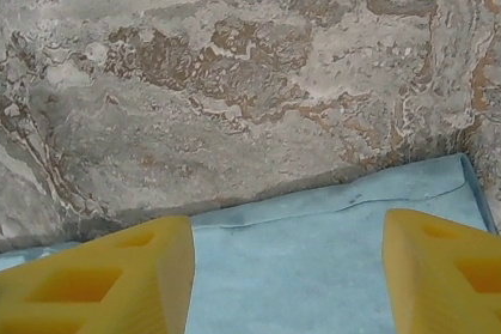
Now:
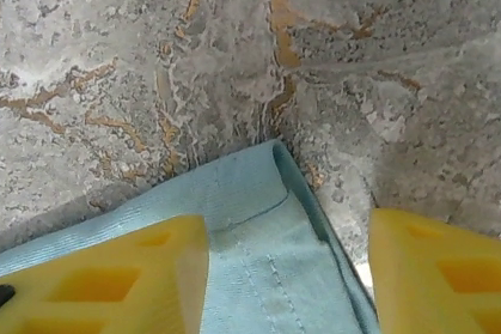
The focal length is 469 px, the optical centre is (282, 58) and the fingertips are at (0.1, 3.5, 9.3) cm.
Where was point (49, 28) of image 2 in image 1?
[336, 68]
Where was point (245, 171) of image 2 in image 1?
[441, 169]
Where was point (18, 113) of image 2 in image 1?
[303, 114]
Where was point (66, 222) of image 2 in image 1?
[314, 186]
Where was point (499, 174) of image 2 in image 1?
out of view
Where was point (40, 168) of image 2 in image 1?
[307, 149]
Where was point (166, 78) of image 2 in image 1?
[401, 106]
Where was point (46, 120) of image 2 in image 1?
[319, 121]
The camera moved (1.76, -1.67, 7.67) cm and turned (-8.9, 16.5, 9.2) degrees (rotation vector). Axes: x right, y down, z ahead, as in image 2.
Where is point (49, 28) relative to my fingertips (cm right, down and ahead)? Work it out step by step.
Same point in image 1: (336, 68)
Lens distortion: small
Without the rotation = (336, 68) rotated by (8.9, -16.5, -9.2) degrees = (195, -4)
Shift in x = 195 - 49 = 146 px
Pixels from centre = 195 - 282 = -87 px
Depth = (focal length * move right - pixels from centre * move ahead) / shift = (469 * 1.76 - (-87) * 7.67) / 146 = (825.44 - (-667.29)) / 146 = 1492.73 / 146 = 10.2 cm
Right of the camera = (x - centre x) * depth / focal length = (49 - 282) * 10.2 / 469 = -5.1 cm
Down from the camera = (y - centre y) * depth / focal length = (28 - 58) * 10.2 / 469 = -0.7 cm
From the fingertips = (right, down, depth) - fingertips = (-5.1, -0.7, 10.2) - (0.1, 3.5, 9.3) = (-5.2, -4.2, 0.9) cm
Between the fingers? no
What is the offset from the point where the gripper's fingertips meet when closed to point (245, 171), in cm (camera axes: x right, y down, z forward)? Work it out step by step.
Same point in image 1: (441, 169)
Lens distortion: small
Without the rotation = (441, 169) rotated by (8.9, -16.5, -9.2) degrees = (308, 76)
Shift in y = 76 - 171 = -95 px
Pixels from centre = 76 - 58 = 18 px
Depth = (focal length * move down - pixels from centre * move ahead) / shift = (469 * (-1.67) - 18 * 7.67) / (-95) = (-783.23 - 138.06) / (-95) = -921.29 / (-95) = 9.7 cm
Right of the camera = (x - centre x) * depth / focal length = (245 - 282) * 9.7 / 469 = -0.8 cm
Down from the camera = (y - centre y) * depth / focal length = (171 - 58) * 9.7 / 469 = 2.3 cm
From the fingertips = (right, down, depth) - fingertips = (-0.8, 2.3, 9.7) - (0.1, 3.5, 9.3) = (-0.9, -1.2, 0.4) cm
Between the fingers? maybe
